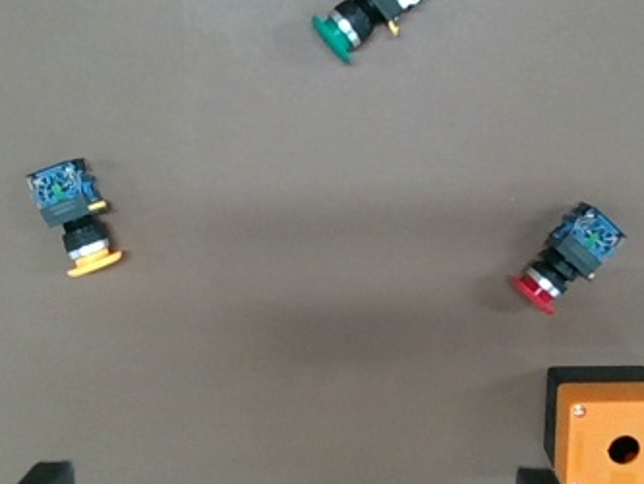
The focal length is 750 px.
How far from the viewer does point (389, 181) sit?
53.3 cm

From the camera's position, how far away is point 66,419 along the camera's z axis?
586 mm

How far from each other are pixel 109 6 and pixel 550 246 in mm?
351

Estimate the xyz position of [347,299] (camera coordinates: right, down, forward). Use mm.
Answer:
(19, 42, 554)

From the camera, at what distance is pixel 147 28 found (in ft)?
1.693

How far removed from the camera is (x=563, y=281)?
0.523 m

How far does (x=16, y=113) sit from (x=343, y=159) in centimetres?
23.4

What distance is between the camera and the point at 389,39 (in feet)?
1.675

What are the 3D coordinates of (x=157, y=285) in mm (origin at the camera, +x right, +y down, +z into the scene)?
(-121, 32, 558)

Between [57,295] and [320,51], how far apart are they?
0.866ft

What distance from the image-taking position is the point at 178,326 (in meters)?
0.565

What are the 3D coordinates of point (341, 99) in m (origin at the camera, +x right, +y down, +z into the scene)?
(0.014, -0.100, 0.521)

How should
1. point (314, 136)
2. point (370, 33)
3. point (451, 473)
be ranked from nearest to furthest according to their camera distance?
point (370, 33) → point (314, 136) → point (451, 473)

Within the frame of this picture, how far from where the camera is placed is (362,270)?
549mm

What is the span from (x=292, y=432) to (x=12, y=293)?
0.234 metres

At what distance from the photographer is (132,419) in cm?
58.3

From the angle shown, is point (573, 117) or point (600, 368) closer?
point (573, 117)

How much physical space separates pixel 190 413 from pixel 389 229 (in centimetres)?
20.8

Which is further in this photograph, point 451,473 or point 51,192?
point 451,473

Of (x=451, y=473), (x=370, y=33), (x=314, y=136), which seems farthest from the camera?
(x=451, y=473)

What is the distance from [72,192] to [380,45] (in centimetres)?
23.4

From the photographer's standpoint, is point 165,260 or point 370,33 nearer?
point 370,33

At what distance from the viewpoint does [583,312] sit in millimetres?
548
